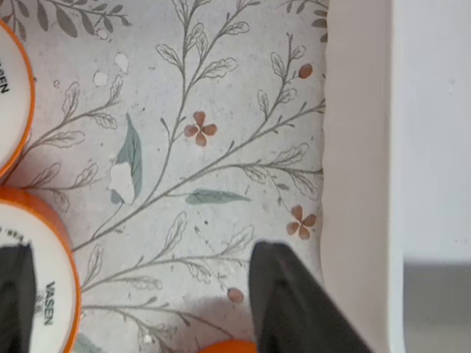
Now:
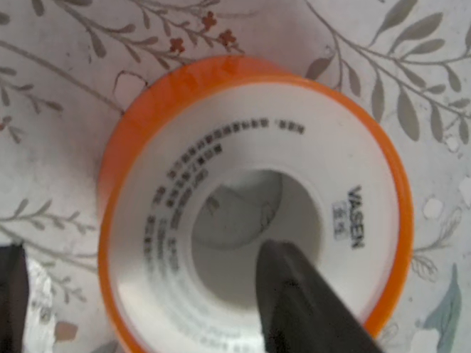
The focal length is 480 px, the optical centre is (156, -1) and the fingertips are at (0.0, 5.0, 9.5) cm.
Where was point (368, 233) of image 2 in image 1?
[10, 81]
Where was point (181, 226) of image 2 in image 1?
out of view
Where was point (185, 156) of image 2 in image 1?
out of view
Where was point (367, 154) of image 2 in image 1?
out of view
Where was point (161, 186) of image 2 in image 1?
out of view
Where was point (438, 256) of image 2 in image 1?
[113, 110]
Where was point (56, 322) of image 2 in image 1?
out of view
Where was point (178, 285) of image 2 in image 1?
out of view
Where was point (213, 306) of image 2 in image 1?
out of view
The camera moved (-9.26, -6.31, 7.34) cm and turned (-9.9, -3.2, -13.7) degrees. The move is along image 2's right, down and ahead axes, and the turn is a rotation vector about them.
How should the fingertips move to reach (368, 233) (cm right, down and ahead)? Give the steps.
In image 1: (10, 81)
Lens distortion: small
Without the rotation = (10, 81) rotated by (9.9, 3.2, 13.7) degrees = (35, -35)
Parallax in x = 35 - 368 = -333 px
Pixels from centre = 35 - 156 = -121 px
Depth = (focal length * move right - pixels from centre * move ahead) / parallax = (480 * (-9.26) - (-121) * 7.34) / (-333) = (-4444.8 - (-888.14)) / (-333) = -3556.66 / (-333) = 10.7 cm
Right of the camera ≈ 4.7 cm
Down from the camera ≈ 4.9 cm
Offset = (right, down, depth) - fingertips = (4.7, 4.9, 10.7) - (0.0, 5.0, 9.5) = (4.7, -0.1, 1.2) cm
Between the fingers? maybe
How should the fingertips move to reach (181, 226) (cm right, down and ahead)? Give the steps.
In image 1: out of view, so can't triangulate
Depth ≈ 10.3 cm
Right of the camera ≈ 0.5 cm
Down from the camera ≈ 4.6 cm
Offset = (right, down, depth) - fingertips = (0.5, 4.6, 10.3) - (0.0, 5.0, 9.5) = (0.5, -0.4, 0.8) cm
Between the fingers? maybe
